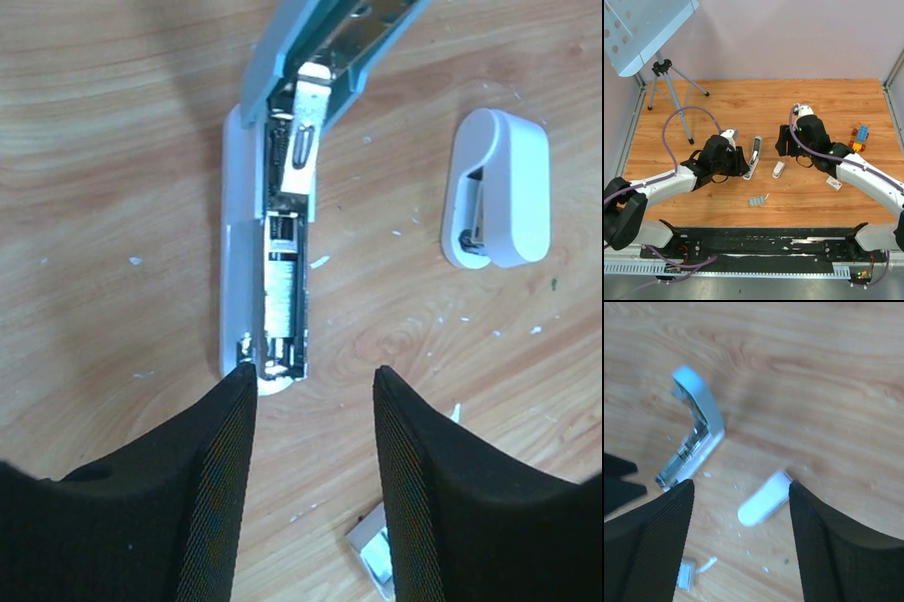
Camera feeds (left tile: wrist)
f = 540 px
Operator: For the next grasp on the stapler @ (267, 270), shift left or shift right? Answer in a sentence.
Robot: That's left.
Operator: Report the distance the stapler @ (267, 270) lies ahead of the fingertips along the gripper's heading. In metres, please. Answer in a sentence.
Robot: The stapler @ (267, 270) is 0.04 m ahead.
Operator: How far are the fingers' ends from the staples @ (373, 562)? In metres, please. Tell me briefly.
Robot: About 0.12 m.
